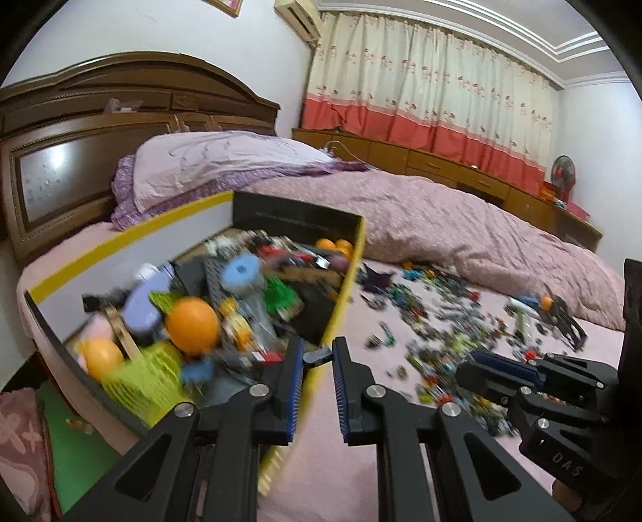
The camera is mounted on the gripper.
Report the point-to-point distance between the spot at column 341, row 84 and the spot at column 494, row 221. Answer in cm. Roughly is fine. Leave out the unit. 235
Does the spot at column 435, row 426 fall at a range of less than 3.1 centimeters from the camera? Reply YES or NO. NO
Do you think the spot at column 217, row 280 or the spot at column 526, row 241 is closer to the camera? spot at column 217, row 280
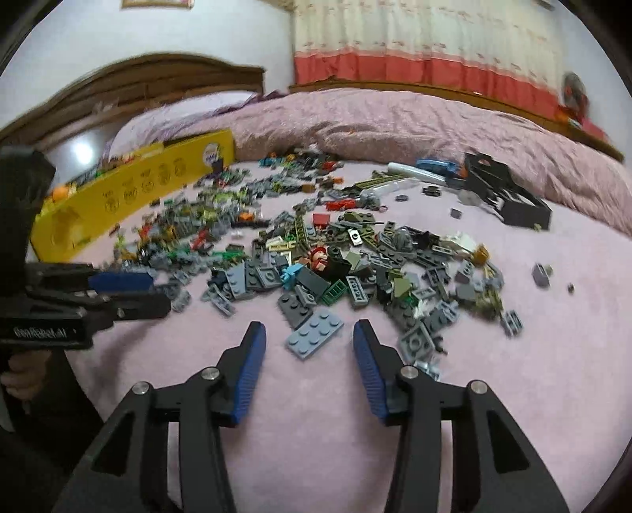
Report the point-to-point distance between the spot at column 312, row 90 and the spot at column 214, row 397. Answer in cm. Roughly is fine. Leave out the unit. 266
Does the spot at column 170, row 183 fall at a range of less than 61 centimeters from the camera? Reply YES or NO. YES
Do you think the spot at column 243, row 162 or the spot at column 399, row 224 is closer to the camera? spot at column 399, row 224
